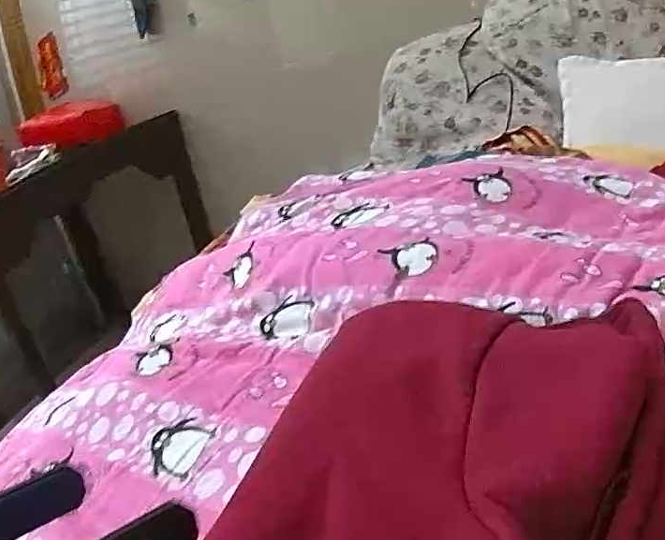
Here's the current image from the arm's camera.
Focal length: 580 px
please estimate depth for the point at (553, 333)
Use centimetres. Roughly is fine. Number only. 25
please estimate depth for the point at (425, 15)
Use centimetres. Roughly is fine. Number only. 130
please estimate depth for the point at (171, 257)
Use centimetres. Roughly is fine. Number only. 220
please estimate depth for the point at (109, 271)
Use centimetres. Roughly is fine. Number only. 251
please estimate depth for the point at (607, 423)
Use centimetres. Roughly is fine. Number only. 19
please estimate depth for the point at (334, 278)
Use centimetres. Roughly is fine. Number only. 45
